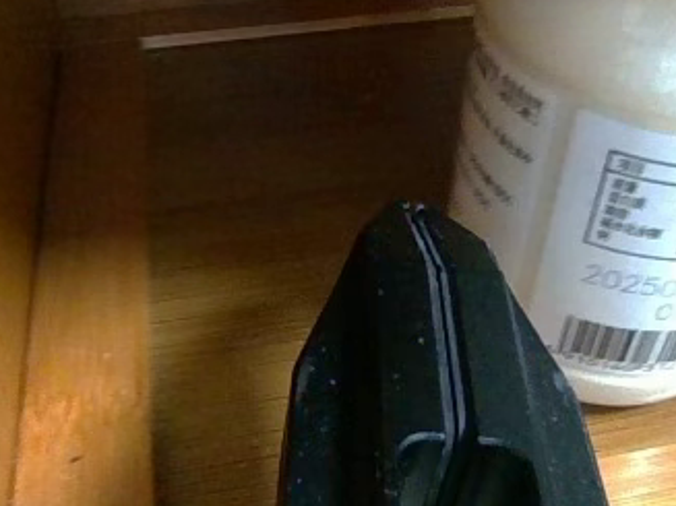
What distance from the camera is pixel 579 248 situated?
0.396 feet

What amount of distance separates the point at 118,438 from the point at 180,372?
18mm

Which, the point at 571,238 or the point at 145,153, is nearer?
the point at 571,238

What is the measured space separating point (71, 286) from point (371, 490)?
0.376ft

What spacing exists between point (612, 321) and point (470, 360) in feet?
0.20

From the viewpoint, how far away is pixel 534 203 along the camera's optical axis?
0.12m

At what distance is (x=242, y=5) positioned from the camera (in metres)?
0.24

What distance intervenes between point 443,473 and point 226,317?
3.39 inches

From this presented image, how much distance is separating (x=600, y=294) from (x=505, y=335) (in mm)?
50

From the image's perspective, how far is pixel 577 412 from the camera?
7.8 centimetres

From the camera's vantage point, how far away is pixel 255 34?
233 millimetres

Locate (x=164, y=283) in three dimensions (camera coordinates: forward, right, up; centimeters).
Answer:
(16.0, -3.3, -0.6)

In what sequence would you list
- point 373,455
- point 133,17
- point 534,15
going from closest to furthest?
point 373,455, point 534,15, point 133,17

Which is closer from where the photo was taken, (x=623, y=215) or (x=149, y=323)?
(x=623, y=215)

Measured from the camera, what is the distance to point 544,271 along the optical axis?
127mm

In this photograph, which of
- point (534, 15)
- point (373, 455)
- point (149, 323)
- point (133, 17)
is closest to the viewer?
point (373, 455)

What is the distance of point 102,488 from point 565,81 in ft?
0.30

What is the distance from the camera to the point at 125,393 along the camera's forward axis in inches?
5.81

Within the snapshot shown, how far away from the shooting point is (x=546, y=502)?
6.9 centimetres

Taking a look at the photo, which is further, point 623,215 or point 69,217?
point 69,217

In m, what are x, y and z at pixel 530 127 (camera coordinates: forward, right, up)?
(0.114, 0.027, 0.018)

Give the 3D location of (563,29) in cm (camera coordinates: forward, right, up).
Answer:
(10.2, 2.9, 2.9)

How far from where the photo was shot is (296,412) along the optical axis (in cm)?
7.4
